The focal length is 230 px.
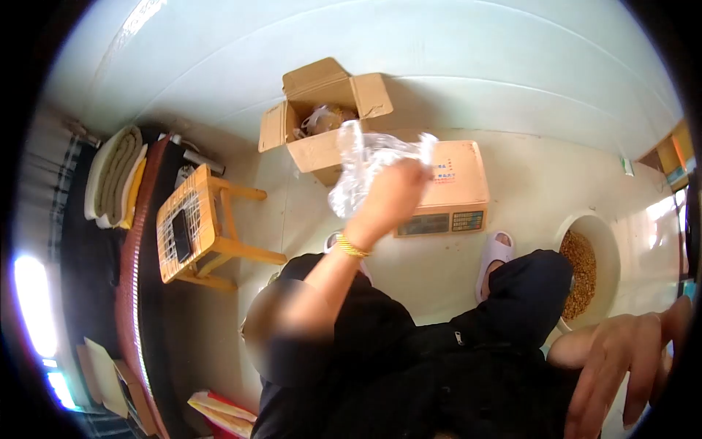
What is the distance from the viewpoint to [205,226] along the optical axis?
53.4 cm

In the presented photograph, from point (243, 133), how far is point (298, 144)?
584 mm

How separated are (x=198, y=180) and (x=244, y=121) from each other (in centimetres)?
50.4

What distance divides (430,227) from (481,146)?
0.416 metres

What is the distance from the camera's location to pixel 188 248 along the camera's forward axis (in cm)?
52.4

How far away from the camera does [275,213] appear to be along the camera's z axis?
926 millimetres

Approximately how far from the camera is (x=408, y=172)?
28.4 cm

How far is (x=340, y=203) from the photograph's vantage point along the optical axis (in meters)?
0.420

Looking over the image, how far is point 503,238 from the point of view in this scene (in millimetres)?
666

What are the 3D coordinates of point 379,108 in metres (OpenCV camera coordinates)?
(0.055, -0.308, 0.541)

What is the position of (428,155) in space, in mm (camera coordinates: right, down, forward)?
(95, -95, 288)

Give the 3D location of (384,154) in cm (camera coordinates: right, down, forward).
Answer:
(4.8, -12.9, 39.9)

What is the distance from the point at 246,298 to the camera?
893 millimetres

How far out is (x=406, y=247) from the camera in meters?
0.757

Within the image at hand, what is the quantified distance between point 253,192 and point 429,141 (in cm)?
80.9

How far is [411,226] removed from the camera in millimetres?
733
